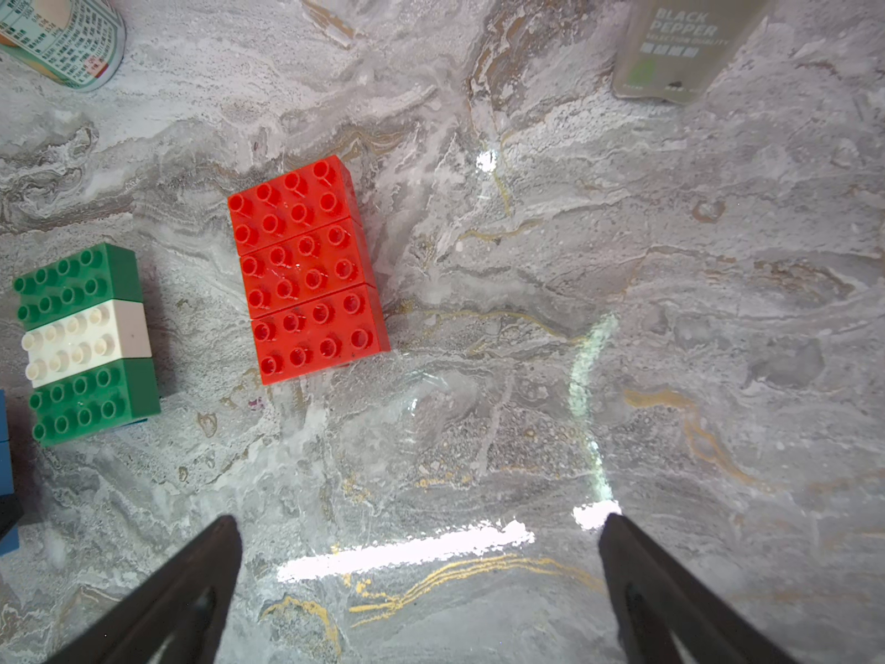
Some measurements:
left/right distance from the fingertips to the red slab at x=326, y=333 46mm left.
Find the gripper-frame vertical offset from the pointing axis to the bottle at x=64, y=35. 135mm up.
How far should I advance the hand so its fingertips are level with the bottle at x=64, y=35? 221mm.
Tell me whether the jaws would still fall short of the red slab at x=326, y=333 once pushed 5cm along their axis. Yep.
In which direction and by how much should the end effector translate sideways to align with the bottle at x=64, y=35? 225mm left.
